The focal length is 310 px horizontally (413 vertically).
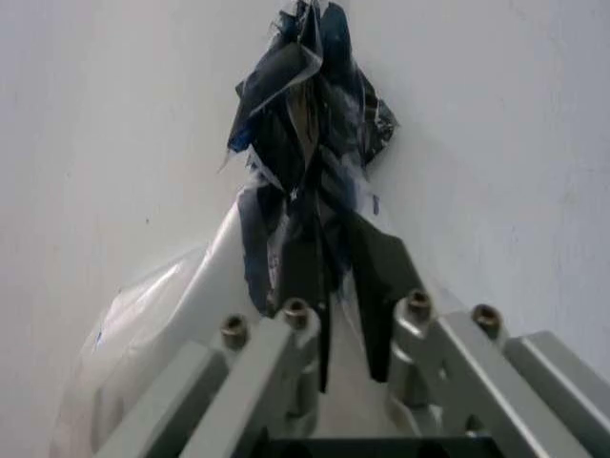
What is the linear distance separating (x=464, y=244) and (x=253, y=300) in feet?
0.353

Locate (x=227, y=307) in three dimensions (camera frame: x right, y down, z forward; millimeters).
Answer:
(-39, 31, 165)

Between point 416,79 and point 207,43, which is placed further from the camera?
point 207,43

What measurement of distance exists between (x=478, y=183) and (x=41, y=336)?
0.340 metres

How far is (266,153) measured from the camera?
0.133 metres

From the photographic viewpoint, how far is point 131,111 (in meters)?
0.231

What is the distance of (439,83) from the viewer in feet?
0.512

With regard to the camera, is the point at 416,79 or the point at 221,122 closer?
the point at 416,79

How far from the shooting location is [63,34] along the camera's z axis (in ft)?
0.857

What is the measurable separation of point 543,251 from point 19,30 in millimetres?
423

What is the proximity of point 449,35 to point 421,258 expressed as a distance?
3.39 inches

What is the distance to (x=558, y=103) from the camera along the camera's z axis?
0.454 feet

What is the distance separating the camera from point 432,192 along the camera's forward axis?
156 mm

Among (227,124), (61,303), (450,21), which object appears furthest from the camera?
(61,303)

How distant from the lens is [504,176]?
0.145 metres

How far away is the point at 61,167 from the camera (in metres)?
0.258

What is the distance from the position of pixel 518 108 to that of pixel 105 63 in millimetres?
282

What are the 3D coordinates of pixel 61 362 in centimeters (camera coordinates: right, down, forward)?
(-19.6, 8.0, 25.1)

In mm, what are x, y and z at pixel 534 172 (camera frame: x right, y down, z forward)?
(109, -21, 141)

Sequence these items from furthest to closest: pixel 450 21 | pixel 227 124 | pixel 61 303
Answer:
pixel 61 303 → pixel 227 124 → pixel 450 21

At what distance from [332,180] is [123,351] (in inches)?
5.75

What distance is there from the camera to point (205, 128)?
206 mm

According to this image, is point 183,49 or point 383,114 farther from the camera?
point 183,49
